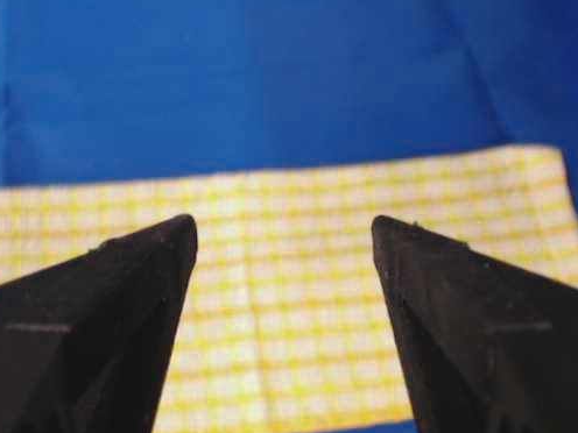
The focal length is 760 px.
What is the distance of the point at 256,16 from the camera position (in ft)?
1.531

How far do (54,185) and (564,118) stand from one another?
284 mm

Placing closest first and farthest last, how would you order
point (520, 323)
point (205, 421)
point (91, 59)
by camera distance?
point (520, 323)
point (205, 421)
point (91, 59)

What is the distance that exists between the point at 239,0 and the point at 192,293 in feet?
0.672

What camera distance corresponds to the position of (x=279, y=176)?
40.2cm

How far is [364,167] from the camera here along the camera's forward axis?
40.7 cm

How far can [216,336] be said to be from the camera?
1.162ft

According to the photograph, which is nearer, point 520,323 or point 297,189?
point 520,323

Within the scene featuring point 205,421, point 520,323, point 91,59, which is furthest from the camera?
point 91,59

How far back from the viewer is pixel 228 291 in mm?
366

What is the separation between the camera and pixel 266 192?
0.397 meters

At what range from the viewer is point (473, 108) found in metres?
0.431

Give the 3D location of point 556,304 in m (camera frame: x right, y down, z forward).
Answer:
(0.033, 0.011, 0.094)

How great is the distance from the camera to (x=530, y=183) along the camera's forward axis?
40.3 centimetres

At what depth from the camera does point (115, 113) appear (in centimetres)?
42.3

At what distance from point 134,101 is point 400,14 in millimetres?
174

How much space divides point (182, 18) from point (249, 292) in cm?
19.2

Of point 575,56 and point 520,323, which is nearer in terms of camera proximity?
point 520,323

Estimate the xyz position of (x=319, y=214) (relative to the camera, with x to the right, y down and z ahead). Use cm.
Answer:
(1.6, -0.1, 39.0)

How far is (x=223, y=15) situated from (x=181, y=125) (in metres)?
0.089

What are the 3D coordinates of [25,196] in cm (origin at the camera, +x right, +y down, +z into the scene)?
(-13.6, -1.1, 39.1)

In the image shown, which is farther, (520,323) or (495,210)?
(495,210)

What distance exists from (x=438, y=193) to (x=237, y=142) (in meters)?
0.112
